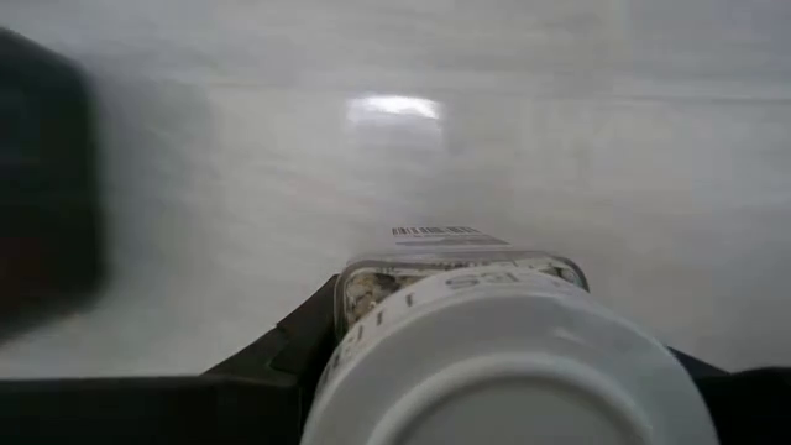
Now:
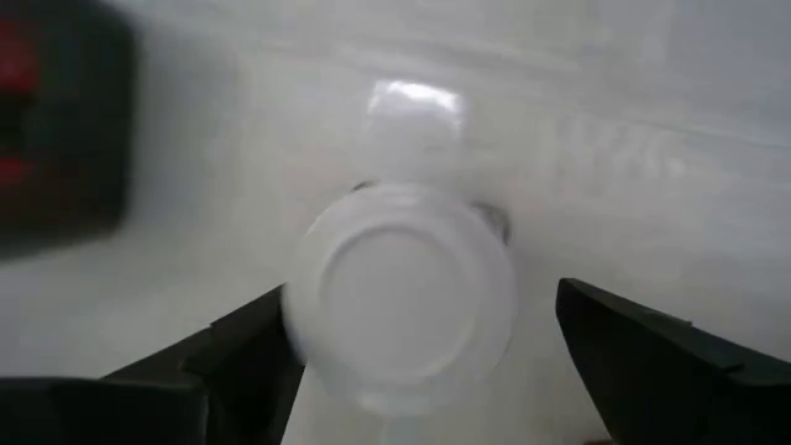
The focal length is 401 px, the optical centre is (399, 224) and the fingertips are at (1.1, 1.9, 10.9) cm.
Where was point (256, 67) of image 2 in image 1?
[228, 105]
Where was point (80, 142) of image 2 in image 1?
[41, 211]
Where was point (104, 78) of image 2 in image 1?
[61, 137]
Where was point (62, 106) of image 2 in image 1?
[13, 174]
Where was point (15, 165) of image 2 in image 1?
out of view
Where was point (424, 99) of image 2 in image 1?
[403, 111]
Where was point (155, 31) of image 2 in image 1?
[113, 80]
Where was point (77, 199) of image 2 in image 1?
[44, 276]
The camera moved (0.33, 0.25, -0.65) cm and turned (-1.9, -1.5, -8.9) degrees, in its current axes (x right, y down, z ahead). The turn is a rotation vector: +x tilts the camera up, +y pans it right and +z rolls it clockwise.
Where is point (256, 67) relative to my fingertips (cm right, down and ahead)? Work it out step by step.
Match in image 1: (228, 105)
Lens distortion: small
Corrected for the turn = (228, 105) rotated by (1.9, 1.5, 8.9) degrees = (260, 67)
Parallax in x = 260 - 256 = 4 px, too small to triangulate
Depth by eye ≈ 19.1 cm
Right of the camera ≈ -6.9 cm
Down from the camera ≈ -7.6 cm
Offset = (right, down, depth) - fingertips = (-6.9, -7.6, 19.1) - (1.1, 1.9, 10.9) = (-8.0, -9.5, 8.2) cm
Would the fingertips close on that exact spot? no
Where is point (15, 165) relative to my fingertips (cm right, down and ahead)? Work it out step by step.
Match in image 1: out of view, so can't triangulate
Depth by eye ≈ 15.1 cm
Right of the camera ≈ -14.7 cm
Down from the camera ≈ -2.3 cm
Offset = (right, down, depth) - fingertips = (-14.7, -2.3, 15.1) - (1.1, 1.9, 10.9) = (-15.8, -4.2, 4.2) cm
Would the fingertips close on that exact spot? no
